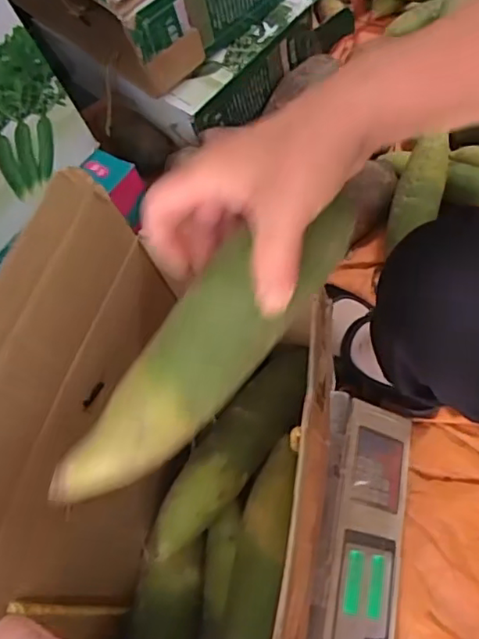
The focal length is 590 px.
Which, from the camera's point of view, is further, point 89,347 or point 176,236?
point 89,347

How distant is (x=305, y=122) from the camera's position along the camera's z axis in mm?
279

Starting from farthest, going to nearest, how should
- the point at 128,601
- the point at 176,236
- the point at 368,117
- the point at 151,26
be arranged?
the point at 151,26, the point at 128,601, the point at 176,236, the point at 368,117

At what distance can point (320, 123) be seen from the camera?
276 millimetres

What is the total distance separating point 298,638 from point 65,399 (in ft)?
1.018

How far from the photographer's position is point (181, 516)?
50.2 centimetres

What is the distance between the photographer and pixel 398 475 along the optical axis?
2.183 ft

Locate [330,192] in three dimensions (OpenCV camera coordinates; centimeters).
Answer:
(4.7, -6.5, 28.5)

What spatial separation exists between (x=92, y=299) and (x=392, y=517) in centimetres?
43.0

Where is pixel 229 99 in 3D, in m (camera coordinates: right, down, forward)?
(-0.012, -0.329, 0.852)

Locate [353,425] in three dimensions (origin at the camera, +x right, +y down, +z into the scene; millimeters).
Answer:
(127, 112, 637)

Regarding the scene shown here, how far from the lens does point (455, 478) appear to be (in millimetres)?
666

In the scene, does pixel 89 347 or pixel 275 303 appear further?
pixel 89 347

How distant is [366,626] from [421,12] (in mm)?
908

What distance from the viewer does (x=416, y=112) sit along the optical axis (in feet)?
0.903

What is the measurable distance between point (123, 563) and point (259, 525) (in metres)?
0.124

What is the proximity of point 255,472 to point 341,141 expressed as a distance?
336 millimetres

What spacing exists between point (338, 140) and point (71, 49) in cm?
83.7

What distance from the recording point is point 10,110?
673 mm

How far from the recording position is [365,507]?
633mm

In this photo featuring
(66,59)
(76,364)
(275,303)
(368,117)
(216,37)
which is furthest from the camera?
(66,59)

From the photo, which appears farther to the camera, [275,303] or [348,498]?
[348,498]

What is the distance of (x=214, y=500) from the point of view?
0.507m
